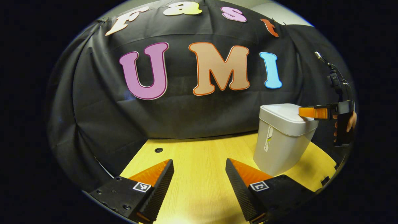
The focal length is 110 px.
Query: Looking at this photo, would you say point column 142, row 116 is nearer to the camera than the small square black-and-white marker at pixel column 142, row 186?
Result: no
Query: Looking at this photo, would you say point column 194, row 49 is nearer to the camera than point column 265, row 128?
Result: no
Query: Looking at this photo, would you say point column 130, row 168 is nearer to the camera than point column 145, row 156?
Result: yes
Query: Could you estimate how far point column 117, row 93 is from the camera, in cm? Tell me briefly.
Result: The camera is 42.5 cm from point column 117, row 93.
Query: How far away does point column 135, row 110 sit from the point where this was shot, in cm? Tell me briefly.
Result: Roughly 47.8 cm.
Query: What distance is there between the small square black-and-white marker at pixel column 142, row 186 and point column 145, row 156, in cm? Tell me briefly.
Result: Estimated: 50.3 cm.
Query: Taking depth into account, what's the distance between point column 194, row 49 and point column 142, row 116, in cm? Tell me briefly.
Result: Around 45.5 cm, point to point.
